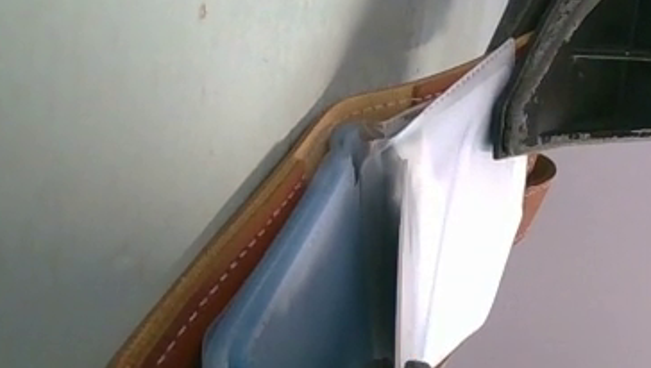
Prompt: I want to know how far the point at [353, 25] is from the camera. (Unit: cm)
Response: 15.8 cm

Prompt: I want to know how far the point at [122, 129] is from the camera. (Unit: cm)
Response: 8.0 cm

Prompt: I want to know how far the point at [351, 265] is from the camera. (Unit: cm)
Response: 14.0 cm

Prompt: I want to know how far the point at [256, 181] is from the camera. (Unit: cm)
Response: 12.2 cm

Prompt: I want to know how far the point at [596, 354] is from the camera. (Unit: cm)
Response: 69.5 cm

